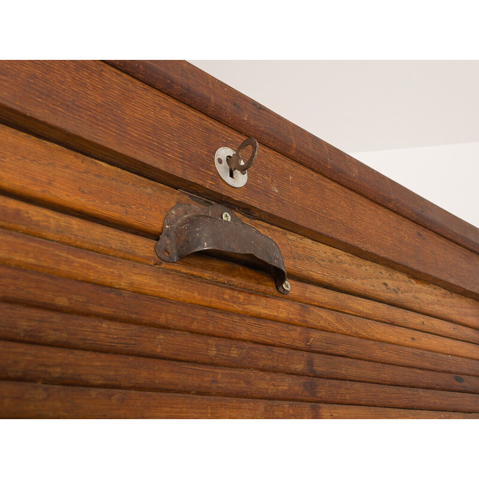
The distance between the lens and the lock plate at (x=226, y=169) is 55.3 centimetres.
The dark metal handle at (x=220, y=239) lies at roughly 50.4 centimetres from the camera.
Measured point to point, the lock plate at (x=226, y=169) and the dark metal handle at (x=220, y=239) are 7.0 centimetres apart.
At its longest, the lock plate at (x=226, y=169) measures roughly 3.2 centimetres.
